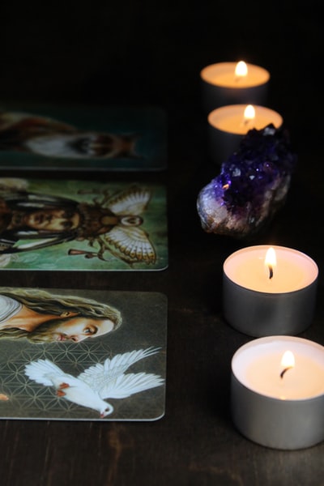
**Question:** Quick check: width of the tea light candle at (269, 291)?
**Answer:** Approx. 38 mm.

**Question:** The amethyst crystal cluster width?
**Answer:** Approx. 32 mm.

**Question:** Estimate the distance between the camera and the amethyst crystal cluster.
**Answer:** Approx. 589 mm.

